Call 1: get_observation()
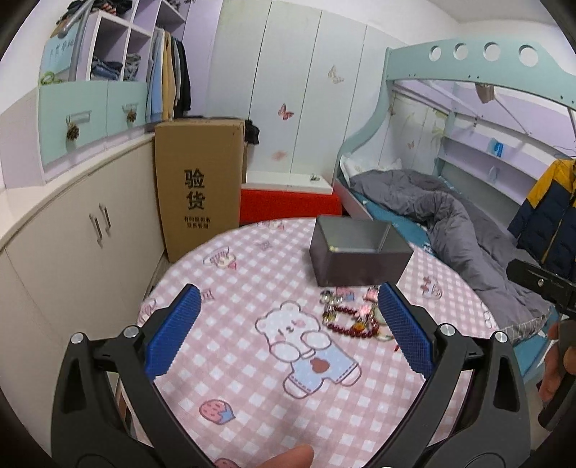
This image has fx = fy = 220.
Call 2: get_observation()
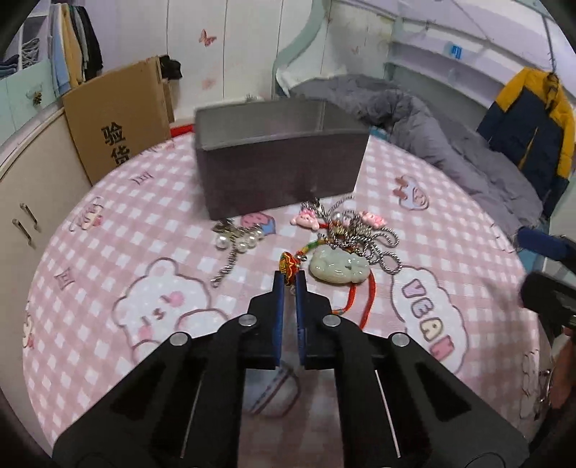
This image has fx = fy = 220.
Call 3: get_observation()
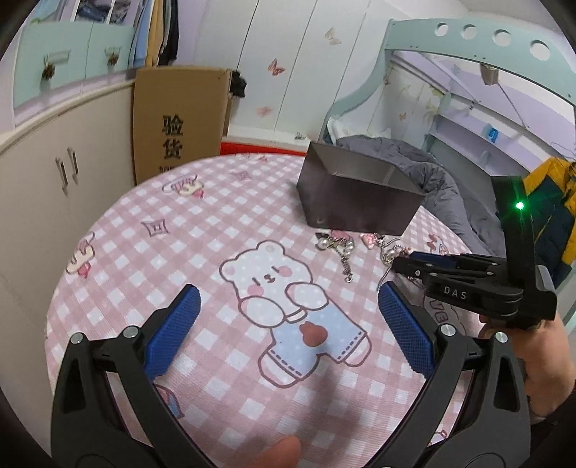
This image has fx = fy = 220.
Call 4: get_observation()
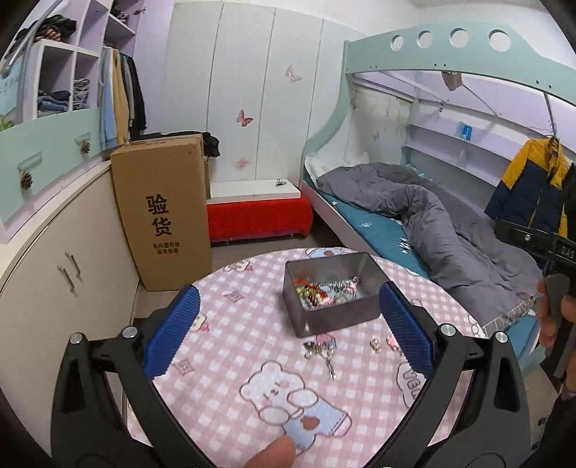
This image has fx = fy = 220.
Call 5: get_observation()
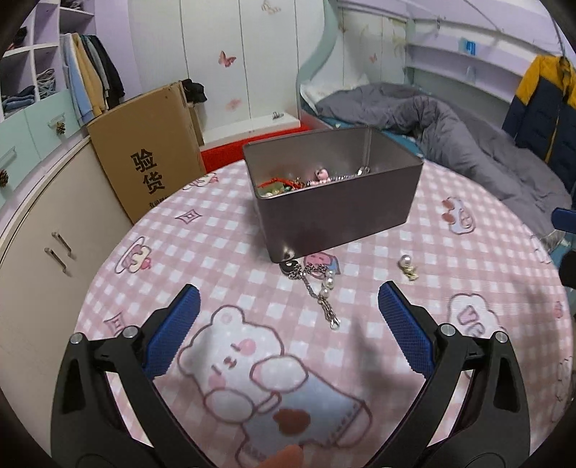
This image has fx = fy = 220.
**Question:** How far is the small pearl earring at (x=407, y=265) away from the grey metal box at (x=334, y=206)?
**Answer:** roughly 8.1 cm

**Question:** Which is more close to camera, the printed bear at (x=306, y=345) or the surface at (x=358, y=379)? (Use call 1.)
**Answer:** the surface at (x=358, y=379)

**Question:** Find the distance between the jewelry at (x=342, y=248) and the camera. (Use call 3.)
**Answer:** roughly 22.9 cm

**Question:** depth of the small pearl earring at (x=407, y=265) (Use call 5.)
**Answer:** roughly 16.3 cm

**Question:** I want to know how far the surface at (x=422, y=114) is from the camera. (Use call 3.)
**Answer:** roughly 170.3 cm

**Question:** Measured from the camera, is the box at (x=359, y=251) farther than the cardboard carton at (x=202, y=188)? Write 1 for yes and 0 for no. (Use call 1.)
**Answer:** 0

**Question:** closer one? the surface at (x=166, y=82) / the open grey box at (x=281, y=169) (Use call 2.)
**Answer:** the open grey box at (x=281, y=169)

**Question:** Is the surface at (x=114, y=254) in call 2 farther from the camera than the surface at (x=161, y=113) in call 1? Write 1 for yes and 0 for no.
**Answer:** 0

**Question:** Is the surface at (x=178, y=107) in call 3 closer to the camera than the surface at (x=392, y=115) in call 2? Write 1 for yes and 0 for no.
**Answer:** 1

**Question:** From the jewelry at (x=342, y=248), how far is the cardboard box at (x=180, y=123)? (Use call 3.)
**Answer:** roughly 94.2 cm

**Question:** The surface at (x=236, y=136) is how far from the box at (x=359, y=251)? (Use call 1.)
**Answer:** roughly 85.3 cm

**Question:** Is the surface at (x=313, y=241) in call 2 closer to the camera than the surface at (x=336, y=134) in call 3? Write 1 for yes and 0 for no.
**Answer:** 1

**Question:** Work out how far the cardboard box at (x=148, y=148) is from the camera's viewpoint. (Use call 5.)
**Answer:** roughly 76.2 cm

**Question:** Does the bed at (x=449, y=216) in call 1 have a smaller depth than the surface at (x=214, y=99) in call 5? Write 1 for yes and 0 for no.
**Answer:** 1

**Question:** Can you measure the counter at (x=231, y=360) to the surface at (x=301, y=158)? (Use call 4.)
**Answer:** roughly 171.0 cm

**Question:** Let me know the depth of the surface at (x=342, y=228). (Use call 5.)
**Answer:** roughly 17.7 cm

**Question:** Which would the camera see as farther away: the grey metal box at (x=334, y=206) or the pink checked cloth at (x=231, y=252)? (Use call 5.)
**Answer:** the pink checked cloth

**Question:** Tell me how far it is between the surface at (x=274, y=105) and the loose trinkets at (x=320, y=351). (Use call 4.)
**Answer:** roughly 163.1 cm

